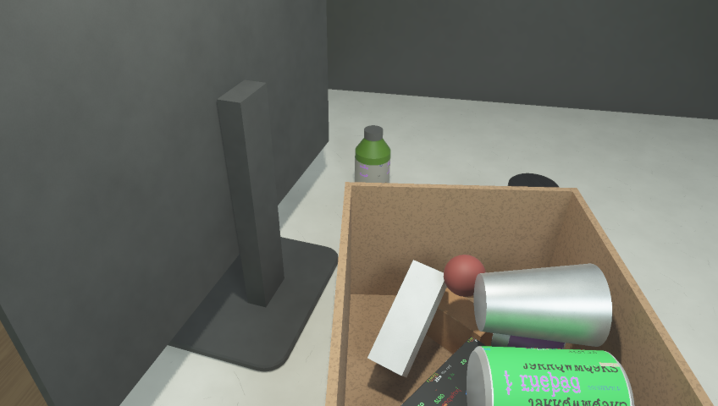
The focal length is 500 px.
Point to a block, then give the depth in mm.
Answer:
[409,319], 515 mm

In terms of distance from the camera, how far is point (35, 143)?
0.972ft

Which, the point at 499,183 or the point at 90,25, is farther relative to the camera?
the point at 499,183

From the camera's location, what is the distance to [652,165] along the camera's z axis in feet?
3.12

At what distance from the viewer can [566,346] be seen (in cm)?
56.1

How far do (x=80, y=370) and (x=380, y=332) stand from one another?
0.27 metres

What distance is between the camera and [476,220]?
0.58 meters

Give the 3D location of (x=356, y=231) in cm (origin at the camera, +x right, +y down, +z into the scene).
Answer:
(-0.3, 3.4, 59.2)

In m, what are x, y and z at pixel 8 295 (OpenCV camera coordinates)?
(-0.209, 0.055, 0.297)

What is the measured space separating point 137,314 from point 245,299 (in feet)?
0.71

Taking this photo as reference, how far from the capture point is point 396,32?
1.14 metres

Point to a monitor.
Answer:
(156, 184)

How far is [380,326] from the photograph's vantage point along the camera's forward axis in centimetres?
60.6

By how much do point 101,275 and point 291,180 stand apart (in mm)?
351

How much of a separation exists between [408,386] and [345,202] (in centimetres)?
20.9

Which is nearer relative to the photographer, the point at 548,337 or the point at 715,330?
the point at 548,337

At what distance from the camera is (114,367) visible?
1.322 ft

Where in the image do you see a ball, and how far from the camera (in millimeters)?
[462,274], 490 millimeters

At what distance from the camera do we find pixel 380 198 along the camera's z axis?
1.854 feet

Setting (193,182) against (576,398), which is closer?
(576,398)

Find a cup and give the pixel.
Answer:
[545, 304]
